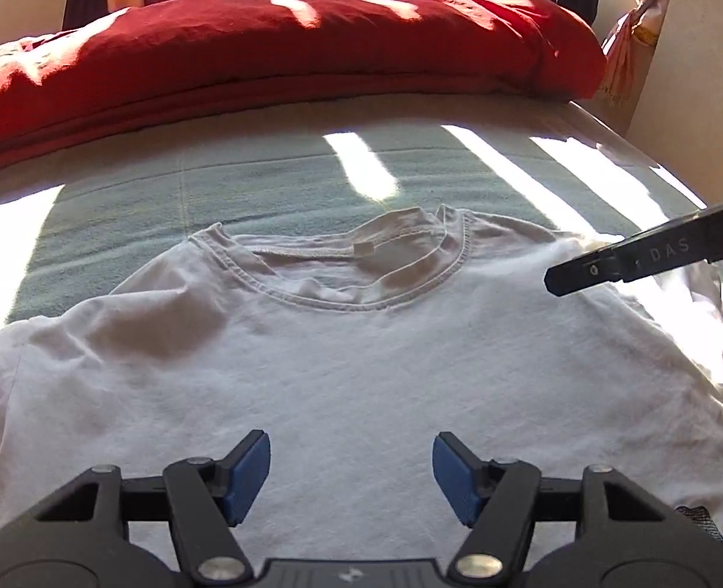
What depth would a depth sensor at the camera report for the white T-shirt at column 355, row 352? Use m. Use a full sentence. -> From the look of it, the white T-shirt at column 355, row 352 is 0.232 m from the camera.
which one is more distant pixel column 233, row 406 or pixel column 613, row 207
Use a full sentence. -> Measured from the camera, the farther of pixel column 233, row 406 and pixel column 613, row 207 is pixel column 613, row 207.
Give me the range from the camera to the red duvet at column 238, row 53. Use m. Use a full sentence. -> The estimated depth of the red duvet at column 238, row 53 from the camera is 0.481 m.
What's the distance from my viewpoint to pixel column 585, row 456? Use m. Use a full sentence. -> The picture puts pixel column 585, row 456 at a depth of 0.191 m.
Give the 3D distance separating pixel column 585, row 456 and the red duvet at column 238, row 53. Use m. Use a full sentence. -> The direct distance between pixel column 585, row 456 and the red duvet at column 238, row 53 works out to 0.553 m.
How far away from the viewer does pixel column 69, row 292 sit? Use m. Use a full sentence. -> The camera is separated from pixel column 69, row 292 by 0.252 m.
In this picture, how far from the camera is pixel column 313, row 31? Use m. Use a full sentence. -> From the lens, pixel column 313, row 31 is about 0.501 m away.
